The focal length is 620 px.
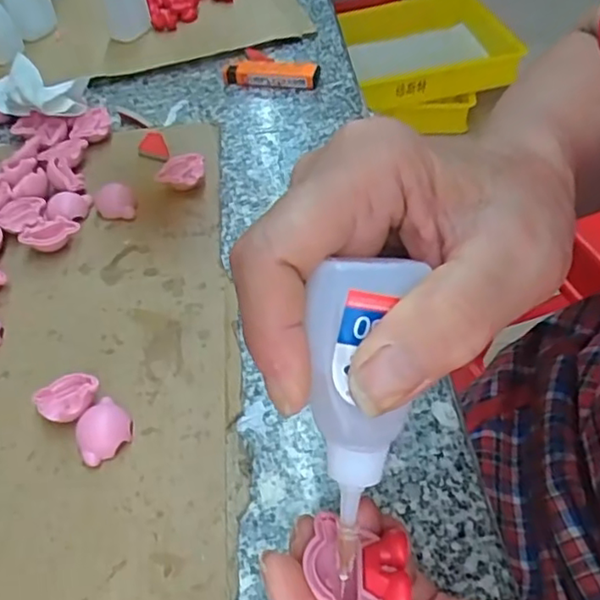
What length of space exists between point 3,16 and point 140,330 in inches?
15.41

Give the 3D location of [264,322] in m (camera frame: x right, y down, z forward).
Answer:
(-0.009, 0.006, 0.157)

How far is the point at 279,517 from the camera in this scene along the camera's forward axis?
283 mm

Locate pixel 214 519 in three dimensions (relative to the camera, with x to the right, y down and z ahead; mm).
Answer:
(-39, 101, 280)

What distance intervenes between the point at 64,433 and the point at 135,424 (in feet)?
0.122

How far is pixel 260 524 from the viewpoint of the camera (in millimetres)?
281

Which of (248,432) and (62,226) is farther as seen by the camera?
(62,226)

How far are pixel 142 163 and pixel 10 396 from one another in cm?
20.7

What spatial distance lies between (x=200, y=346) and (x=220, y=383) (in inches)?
1.14

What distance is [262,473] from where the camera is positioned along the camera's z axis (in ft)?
0.974

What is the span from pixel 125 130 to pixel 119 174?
6.6cm

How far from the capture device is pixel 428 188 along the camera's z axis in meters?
0.170

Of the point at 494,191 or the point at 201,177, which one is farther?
the point at 201,177

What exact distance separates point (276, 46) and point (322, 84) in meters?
0.072

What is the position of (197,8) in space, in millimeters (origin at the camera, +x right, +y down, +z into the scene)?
(-101, -285, 614)

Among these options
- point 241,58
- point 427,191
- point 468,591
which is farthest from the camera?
point 241,58

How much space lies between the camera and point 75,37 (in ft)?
1.960

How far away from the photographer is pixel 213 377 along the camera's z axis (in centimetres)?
33.2

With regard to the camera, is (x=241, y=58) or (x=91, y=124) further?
(x=241, y=58)

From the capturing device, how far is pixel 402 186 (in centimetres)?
16.7

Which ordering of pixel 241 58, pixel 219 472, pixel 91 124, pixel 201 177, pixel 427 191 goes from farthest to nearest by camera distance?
pixel 241 58 → pixel 91 124 → pixel 201 177 → pixel 219 472 → pixel 427 191

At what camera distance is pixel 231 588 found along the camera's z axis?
260 millimetres

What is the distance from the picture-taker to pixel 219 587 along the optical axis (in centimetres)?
26.0
